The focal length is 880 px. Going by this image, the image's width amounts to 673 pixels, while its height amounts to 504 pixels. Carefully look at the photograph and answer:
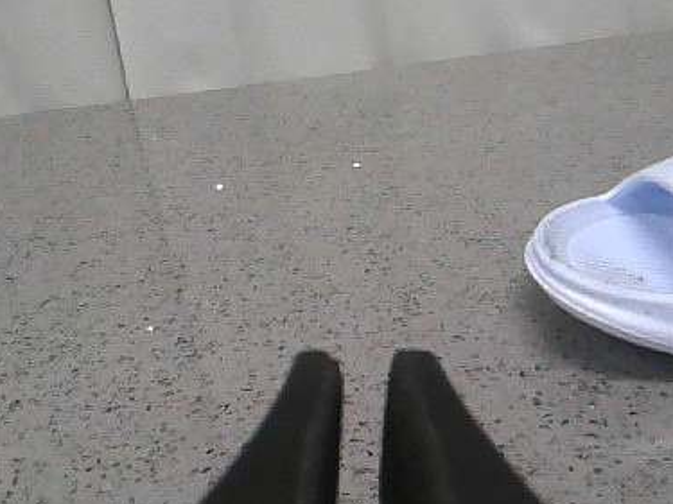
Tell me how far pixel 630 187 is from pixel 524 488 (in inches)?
10.12

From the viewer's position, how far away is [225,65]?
621mm

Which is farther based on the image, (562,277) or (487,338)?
(487,338)

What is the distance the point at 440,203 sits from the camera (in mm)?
401

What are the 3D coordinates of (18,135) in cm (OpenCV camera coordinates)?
(-20.9, -7.7, 58.7)

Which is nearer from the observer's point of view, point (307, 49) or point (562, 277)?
point (562, 277)

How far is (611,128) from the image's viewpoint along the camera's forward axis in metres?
0.457

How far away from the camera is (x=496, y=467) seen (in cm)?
8.7

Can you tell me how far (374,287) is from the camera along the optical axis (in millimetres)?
340

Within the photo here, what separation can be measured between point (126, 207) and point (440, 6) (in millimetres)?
294

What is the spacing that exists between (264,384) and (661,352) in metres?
0.126

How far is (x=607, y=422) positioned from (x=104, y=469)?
145 millimetres

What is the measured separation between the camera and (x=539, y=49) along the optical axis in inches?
23.96

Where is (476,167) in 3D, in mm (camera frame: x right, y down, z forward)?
(69, -41, 432)

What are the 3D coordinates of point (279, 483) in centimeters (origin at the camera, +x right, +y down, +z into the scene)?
(-0.5, 2.1, 8.3)

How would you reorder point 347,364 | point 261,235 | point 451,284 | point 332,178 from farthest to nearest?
1. point 332,178
2. point 261,235
3. point 451,284
4. point 347,364

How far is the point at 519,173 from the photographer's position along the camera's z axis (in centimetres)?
42.0

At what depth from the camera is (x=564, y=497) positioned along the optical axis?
9.13 inches

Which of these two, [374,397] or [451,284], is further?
[451,284]

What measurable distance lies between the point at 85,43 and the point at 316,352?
0.555m

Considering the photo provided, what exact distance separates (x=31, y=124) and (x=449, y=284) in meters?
0.381

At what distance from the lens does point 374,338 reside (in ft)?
1.014

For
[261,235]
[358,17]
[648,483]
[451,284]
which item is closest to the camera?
[648,483]
